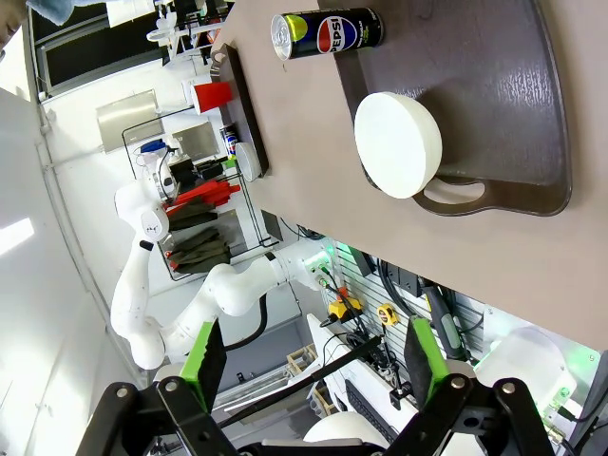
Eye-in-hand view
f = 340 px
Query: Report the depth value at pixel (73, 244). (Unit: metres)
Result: 3.058 m.
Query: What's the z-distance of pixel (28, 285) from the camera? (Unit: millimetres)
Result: 2071 mm.
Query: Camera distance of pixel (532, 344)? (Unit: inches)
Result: 17.0 in.
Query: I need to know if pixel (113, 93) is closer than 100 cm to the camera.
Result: No.
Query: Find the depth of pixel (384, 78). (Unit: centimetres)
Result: 37.2 cm.
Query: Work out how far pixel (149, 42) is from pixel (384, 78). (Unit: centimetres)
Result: 382.3 cm.
